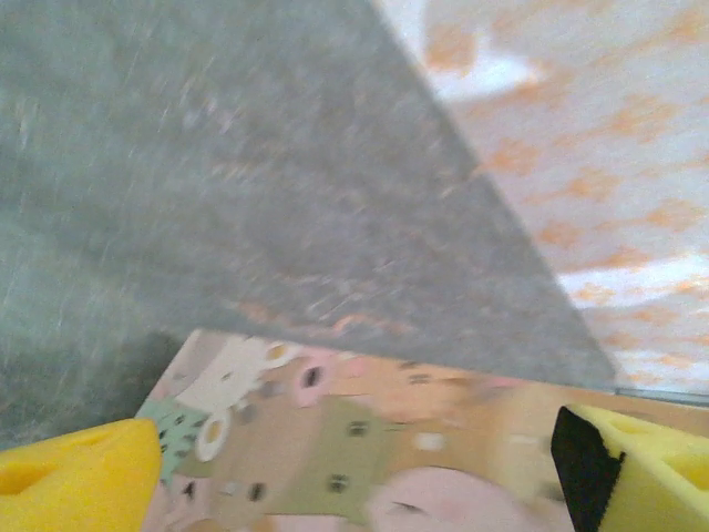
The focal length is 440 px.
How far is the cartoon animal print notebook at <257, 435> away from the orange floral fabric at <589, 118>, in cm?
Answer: 43.4 cm
